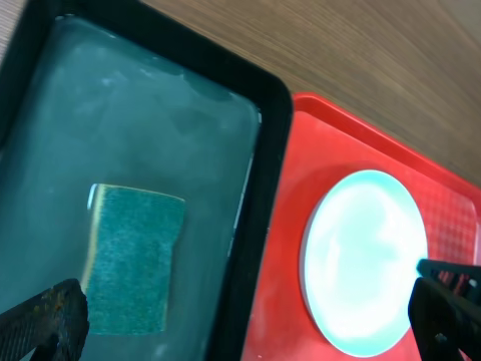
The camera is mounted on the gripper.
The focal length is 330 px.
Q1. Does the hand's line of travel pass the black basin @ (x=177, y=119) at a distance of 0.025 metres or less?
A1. no

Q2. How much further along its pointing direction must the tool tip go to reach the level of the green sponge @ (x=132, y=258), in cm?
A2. 9.1

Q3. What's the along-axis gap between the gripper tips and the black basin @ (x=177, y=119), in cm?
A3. 17.8

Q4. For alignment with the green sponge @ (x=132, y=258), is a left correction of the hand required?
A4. yes

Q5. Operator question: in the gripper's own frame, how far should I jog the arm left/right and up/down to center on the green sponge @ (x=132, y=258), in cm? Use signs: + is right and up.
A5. -7.2, -6.1

